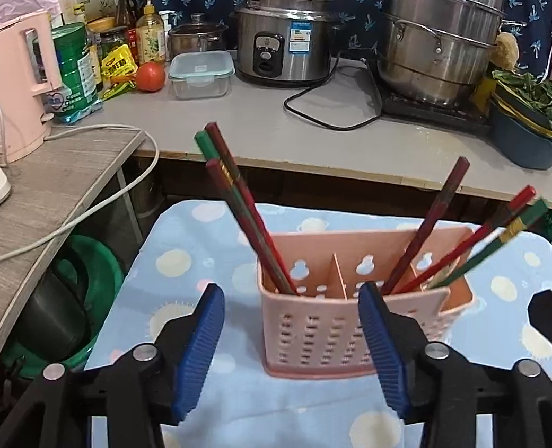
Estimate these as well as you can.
Operator: Estimate the real-world distance between the grey counter at (262, 124) and the rice cooker at (283, 37). Give it in centimeters. A rough figure will do. Leave out the unit.
Robot: 23
Operator: quick check: the wooden shelf at (24, 204) or the steel steamer pot at (440, 32) closer to cam?
Robot: wooden shelf
Operator: Which is closer to the camera if you compare the pink perforated utensil basket at (342, 314) and the rice cooker at (283, 37)?
Robot: pink perforated utensil basket
Operator: Need depth of the grey counter at (262, 124) from the camera. Give it in centimeters. A rough figure will do. Leave out the unit.
Robot: 61
Operator: pixel (374, 49) vs pixel (469, 111), which is further away
Robot: pixel (374, 49)
Operator: Let me know the depth of pixel (67, 82). Give it in centimeters. A rough figure will do. Leave out the unit.
Robot: 53
